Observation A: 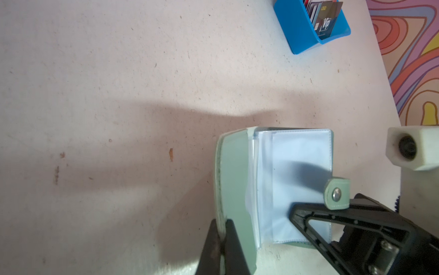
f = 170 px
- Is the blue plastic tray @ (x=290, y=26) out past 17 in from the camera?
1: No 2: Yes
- 1
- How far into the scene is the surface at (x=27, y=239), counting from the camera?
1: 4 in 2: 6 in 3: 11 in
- 1
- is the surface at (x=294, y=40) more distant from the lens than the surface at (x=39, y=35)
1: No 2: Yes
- 2
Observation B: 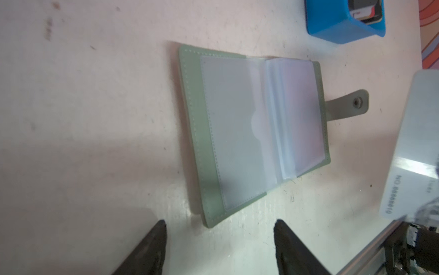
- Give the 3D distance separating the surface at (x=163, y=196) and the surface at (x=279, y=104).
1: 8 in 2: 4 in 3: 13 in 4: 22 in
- 2
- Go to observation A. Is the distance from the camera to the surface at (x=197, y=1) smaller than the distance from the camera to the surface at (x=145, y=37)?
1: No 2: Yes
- 1
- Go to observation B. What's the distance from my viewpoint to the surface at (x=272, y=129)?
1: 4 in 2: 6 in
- 2
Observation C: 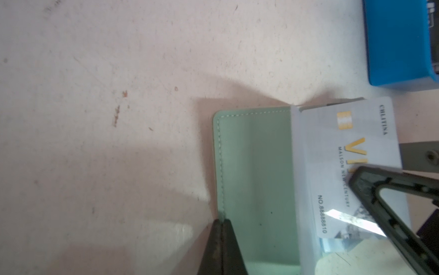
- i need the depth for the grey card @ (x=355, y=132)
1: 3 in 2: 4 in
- 2
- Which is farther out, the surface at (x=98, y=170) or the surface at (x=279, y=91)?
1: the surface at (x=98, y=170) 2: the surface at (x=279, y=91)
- 2
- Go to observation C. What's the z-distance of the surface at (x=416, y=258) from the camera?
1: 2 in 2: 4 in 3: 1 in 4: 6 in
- 2
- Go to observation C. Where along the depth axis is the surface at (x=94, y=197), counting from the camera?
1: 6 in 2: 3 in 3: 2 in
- 2
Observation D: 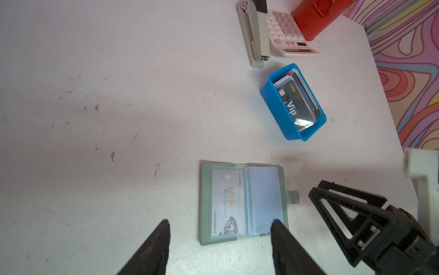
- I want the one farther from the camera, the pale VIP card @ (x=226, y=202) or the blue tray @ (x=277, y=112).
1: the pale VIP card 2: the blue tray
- 2
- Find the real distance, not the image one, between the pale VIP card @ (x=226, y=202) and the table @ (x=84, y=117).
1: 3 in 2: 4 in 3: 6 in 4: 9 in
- 4
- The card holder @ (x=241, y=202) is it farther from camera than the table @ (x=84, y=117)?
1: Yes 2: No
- 1
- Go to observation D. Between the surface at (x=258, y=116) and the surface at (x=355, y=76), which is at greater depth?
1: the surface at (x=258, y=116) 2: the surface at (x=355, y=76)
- 2
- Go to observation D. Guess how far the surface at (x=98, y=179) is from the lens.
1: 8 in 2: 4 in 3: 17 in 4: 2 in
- 1
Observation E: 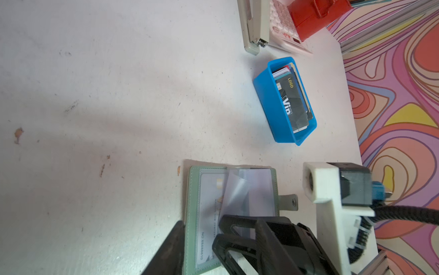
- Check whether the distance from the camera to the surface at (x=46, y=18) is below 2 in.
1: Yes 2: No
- 2
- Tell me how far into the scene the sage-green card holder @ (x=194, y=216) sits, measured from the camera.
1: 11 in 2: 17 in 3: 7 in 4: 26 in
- 3
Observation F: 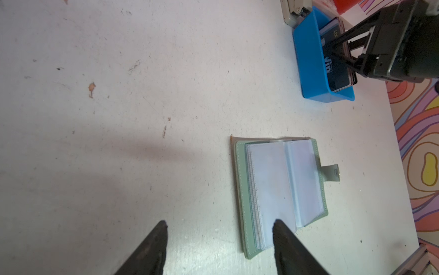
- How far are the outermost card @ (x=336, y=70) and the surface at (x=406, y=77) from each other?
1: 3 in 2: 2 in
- 1
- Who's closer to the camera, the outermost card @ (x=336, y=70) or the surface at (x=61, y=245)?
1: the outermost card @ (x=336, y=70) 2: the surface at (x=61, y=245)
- 2
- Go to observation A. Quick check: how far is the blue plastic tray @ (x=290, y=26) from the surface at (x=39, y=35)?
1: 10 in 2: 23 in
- 1
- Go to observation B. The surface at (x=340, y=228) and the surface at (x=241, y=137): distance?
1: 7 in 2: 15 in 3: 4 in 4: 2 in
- 1
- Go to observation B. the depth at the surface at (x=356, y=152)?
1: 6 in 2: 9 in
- 2
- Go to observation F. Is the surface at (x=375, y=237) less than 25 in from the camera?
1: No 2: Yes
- 2
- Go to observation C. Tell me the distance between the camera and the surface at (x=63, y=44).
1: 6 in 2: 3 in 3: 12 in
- 2
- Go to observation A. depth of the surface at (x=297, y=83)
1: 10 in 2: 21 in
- 1
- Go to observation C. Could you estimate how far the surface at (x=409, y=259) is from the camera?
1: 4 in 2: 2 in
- 1
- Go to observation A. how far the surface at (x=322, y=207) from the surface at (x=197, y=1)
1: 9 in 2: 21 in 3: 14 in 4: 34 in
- 1
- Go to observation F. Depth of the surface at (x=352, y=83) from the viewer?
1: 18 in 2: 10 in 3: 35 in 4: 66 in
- 2
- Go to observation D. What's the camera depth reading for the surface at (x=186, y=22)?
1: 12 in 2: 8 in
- 1
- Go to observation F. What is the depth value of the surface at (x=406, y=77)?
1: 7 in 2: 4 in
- 1
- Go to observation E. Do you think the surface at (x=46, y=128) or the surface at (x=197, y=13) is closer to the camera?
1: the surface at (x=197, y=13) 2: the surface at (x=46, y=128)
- 2
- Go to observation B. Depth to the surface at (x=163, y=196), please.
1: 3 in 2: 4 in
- 2
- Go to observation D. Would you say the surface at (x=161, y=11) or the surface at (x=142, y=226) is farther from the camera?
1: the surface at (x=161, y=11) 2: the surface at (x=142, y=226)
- 1
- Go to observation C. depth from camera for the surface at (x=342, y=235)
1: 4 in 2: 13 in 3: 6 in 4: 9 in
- 1
